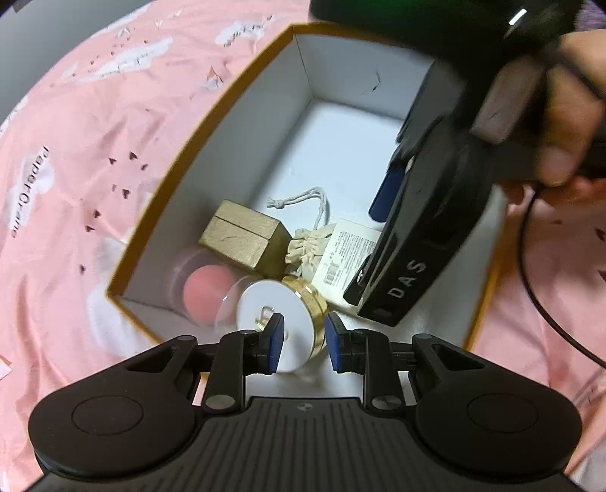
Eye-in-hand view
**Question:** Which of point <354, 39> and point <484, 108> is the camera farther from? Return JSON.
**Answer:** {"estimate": "point <354, 39>"}

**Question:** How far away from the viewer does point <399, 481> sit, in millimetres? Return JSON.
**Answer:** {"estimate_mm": 37}

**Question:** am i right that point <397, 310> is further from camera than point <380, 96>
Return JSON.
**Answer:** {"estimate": false}

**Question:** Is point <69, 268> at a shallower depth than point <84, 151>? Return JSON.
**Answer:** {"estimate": true}

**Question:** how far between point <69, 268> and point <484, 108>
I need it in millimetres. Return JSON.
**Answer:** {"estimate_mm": 347}

